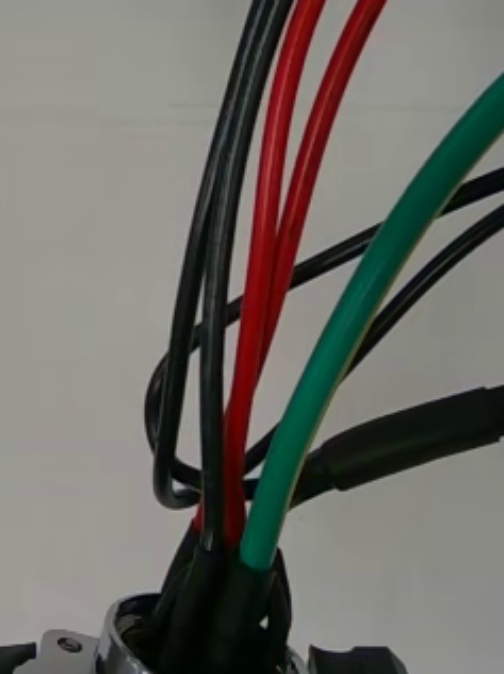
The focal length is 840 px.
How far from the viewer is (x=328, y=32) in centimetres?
26.1

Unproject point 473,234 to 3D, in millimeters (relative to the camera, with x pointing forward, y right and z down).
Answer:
(248, 65, -30)

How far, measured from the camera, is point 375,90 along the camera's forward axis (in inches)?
10.15

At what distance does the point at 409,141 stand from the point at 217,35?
71 mm

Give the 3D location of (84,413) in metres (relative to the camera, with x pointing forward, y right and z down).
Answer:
(0.250, -0.051, 0.023)

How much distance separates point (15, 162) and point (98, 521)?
11.8 centimetres

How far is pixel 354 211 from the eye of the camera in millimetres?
252

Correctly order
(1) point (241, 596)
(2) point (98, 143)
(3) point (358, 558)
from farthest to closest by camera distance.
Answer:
(2) point (98, 143)
(3) point (358, 558)
(1) point (241, 596)

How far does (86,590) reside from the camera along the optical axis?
0.790 ft

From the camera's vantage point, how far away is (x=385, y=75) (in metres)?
0.258

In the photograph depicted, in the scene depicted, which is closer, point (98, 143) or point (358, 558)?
point (358, 558)

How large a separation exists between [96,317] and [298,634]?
10.8 cm

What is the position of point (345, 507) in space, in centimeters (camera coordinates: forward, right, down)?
(23.8, 2.6, 4.7)

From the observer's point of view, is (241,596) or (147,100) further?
(147,100)

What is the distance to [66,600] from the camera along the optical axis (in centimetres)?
24.1

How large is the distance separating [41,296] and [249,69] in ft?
0.592

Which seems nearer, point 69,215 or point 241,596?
point 241,596

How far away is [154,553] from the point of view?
0.789 ft

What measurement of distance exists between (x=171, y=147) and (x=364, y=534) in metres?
0.130

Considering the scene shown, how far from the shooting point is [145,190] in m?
0.260

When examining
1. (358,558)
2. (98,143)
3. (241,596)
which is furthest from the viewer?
(98,143)

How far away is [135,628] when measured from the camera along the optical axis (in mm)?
103

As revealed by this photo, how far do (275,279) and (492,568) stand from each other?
0.160 m
